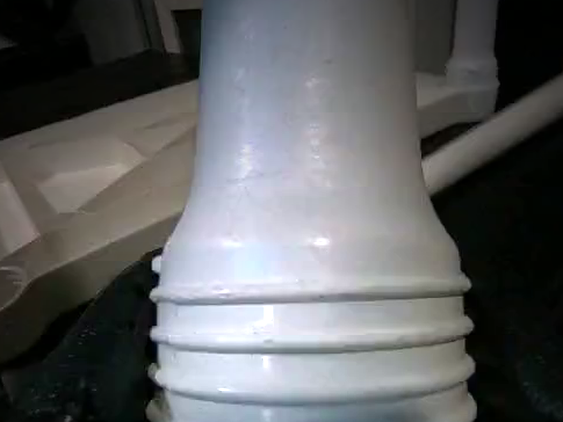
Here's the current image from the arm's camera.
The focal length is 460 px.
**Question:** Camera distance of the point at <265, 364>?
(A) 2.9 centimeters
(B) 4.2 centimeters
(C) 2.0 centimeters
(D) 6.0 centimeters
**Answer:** D

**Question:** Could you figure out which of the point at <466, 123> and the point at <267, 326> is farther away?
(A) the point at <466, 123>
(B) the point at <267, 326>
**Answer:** A

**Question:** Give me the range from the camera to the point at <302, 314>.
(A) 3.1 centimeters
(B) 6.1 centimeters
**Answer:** B

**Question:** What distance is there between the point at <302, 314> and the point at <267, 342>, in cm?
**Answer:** 0.6 centimeters

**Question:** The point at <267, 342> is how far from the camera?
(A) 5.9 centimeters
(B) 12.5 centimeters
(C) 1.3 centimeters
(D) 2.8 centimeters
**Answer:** A

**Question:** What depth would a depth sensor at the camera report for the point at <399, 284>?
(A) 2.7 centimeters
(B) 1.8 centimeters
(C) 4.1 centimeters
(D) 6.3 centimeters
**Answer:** D

